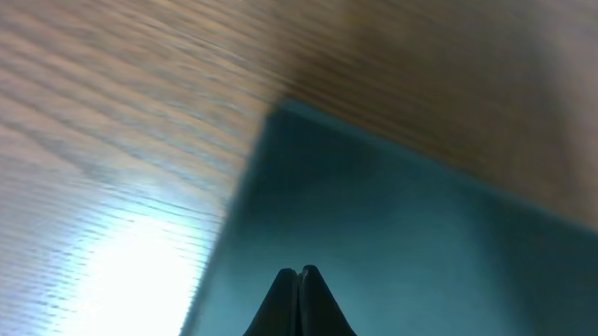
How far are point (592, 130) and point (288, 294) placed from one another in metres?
0.284

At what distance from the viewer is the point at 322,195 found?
0.217 metres

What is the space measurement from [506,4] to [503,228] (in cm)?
15.7

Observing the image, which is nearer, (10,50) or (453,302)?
(10,50)

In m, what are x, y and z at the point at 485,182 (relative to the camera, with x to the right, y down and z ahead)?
(0.132, 0.010, 0.236)

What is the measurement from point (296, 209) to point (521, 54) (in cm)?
19.0

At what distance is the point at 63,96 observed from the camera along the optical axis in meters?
0.187

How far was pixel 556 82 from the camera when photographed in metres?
0.239

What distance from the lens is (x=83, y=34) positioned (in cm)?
18.6

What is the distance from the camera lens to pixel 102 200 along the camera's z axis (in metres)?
0.195

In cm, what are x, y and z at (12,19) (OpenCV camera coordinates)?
(-15.5, -8.1, 18.0)

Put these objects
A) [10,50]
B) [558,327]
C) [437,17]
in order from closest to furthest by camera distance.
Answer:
[10,50], [437,17], [558,327]

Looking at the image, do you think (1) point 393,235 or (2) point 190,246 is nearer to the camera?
(2) point 190,246

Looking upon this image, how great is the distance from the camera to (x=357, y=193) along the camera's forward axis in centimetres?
22.1

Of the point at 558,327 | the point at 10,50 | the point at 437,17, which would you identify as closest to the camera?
the point at 10,50

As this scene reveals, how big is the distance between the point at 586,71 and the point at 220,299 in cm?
30.2

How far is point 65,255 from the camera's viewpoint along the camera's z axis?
19.4cm

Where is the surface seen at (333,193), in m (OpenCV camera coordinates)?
(0.022, 0.017, 0.219)

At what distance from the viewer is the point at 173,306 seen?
0.207 metres

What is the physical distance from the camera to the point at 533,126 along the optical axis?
23.9 cm

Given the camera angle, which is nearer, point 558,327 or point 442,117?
point 442,117

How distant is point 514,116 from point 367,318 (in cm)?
17.5

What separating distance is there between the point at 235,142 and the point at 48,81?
0.356ft
